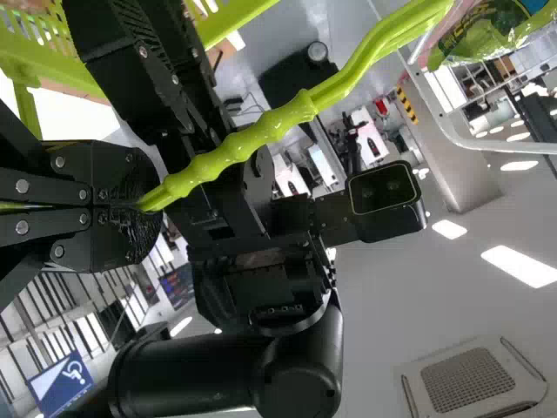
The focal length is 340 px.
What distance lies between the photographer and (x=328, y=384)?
10.80 inches

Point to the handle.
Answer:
[279, 124]

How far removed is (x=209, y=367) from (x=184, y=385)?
2.6 cm

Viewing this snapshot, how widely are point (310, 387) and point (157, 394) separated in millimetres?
140

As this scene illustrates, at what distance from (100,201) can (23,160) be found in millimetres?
37

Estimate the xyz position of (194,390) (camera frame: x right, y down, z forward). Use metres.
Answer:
(-0.074, 0.164, 0.301)

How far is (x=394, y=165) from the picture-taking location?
0.809ft

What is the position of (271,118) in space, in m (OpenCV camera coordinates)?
(-0.002, -0.033, 0.129)

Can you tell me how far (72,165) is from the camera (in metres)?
0.153

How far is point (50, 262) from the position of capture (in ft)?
0.488

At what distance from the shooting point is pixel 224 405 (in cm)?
30.0

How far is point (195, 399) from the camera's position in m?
0.301

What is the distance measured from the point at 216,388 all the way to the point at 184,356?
0.145ft

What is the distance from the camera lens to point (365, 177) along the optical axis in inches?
9.88

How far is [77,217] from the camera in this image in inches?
5.95
